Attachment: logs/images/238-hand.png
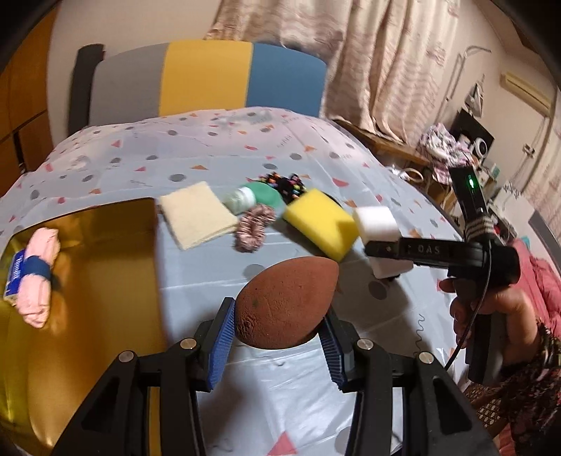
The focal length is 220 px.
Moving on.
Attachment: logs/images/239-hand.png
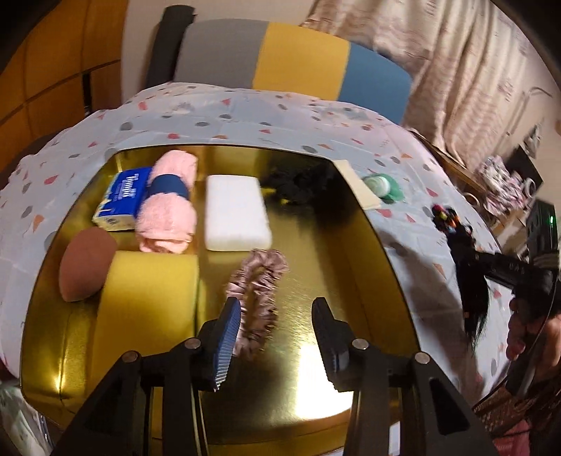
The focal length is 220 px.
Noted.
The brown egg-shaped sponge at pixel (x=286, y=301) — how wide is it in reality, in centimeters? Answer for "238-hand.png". 4.9 centimeters
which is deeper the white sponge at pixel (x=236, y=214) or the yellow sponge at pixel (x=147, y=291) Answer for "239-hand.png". the white sponge
